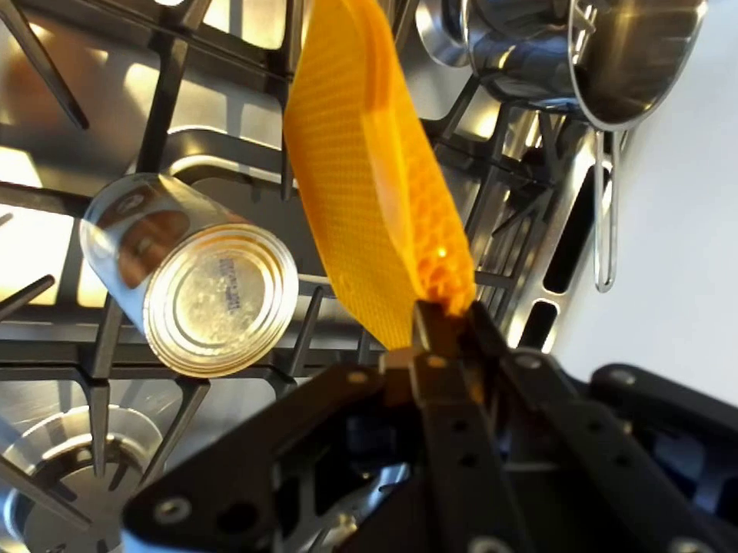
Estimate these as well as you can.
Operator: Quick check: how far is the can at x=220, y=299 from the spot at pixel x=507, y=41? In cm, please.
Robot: Looks like 28.9 cm.
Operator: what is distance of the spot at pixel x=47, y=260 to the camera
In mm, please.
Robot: The depth is 343 mm.
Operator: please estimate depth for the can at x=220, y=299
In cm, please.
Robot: 24.8 cm.
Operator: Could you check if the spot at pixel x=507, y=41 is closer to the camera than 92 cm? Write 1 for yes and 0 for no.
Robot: 1
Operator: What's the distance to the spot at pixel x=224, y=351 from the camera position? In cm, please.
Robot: It's roughly 25.7 cm from the lens.
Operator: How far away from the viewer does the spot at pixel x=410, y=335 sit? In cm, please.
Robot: Somewhere near 18.1 cm.
